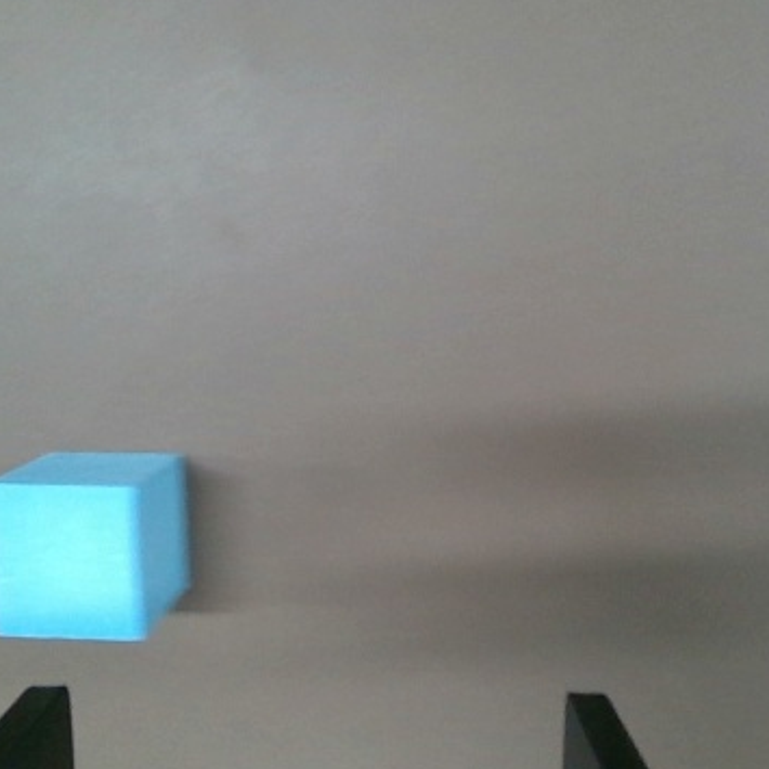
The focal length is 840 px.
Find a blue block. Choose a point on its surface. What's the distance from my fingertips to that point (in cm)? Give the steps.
Where the fingertips would meet: pixel (325, 709), depth ≈ 16.4 cm
Blue block: pixel (87, 546), depth ≈ 31.1 cm
Ahead = object depth - fingertip depth = 31.1 - 16.4 = 14.7 cm
Right of the fingertips ≈ -9.8 cm
Down from the fingertips ≈ -0.7 cm
Distance = √(ahead² + right² + down²) = √(14.7² + (-9.8)² + (-0.7)²) = 17.7 cm
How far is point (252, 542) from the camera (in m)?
0.37
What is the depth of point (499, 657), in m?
0.38
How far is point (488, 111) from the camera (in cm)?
34.1
